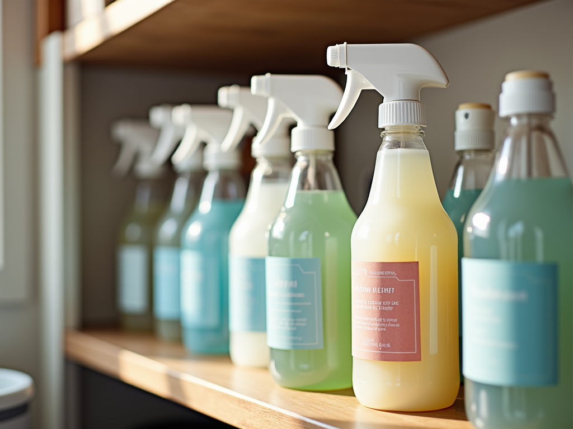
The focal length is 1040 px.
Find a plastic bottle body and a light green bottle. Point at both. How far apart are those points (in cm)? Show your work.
Plastic bottle body: at (433, 251), depth ~ 76.1 cm
Light green bottle: at (308, 243), depth ~ 84.8 cm
Gap across the image ~ 9.0 cm
Depth gap = 84.8 - 76.1 = 8.7 cm
Straight-line distance = sqrt(gap across the image**2 + depth gap**2) = sqrt(9.0**2 + 8.7**2) = 12.5 cm
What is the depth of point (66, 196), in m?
1.221
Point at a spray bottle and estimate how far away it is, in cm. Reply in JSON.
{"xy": [401, 241], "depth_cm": 75.8}
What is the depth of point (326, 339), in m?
0.846
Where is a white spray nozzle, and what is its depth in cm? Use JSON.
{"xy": [387, 79], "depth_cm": 77.7}
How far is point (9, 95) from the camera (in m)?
1.271
